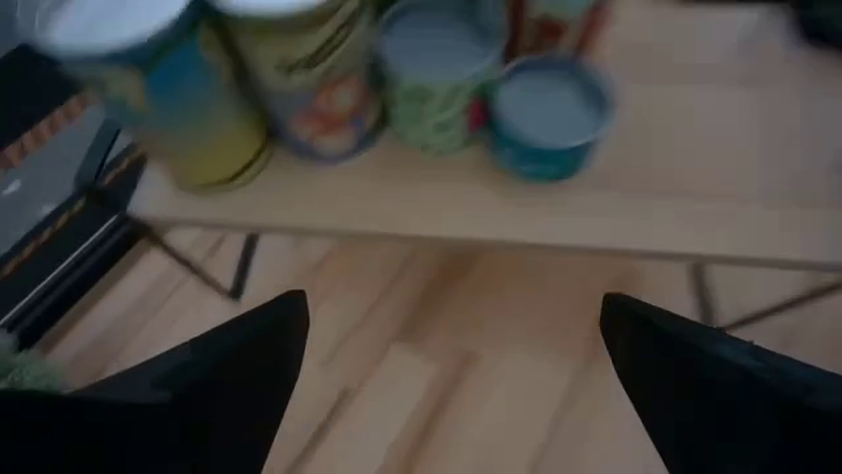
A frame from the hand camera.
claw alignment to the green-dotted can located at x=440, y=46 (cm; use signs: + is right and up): (-0.2, 7.4)
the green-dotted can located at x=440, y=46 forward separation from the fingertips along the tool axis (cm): 14.0
